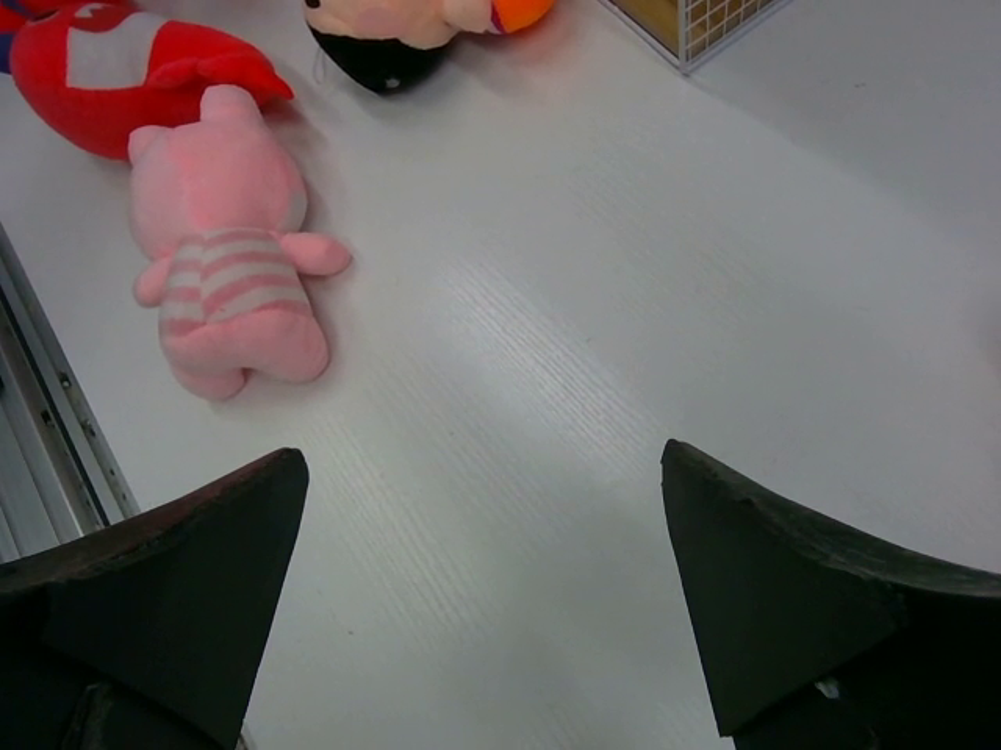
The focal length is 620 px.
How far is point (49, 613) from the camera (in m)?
0.066
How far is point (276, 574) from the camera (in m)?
0.130
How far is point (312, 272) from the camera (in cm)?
39.6
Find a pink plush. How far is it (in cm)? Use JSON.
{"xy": [216, 188], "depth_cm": 36.9}
